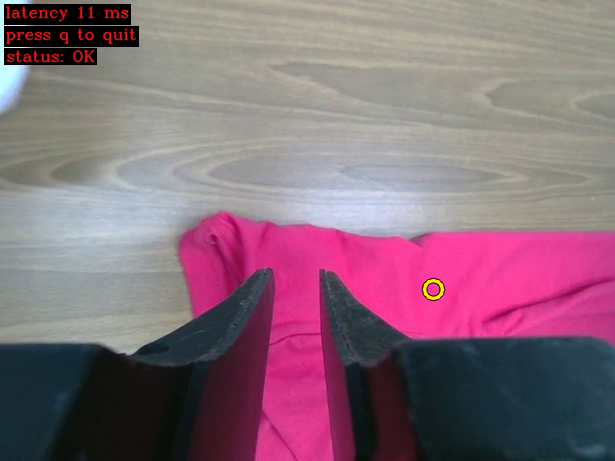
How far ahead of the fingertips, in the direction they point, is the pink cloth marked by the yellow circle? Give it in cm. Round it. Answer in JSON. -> {"answer_cm": 7}
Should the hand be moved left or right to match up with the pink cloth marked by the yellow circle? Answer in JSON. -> {"answer": "right"}
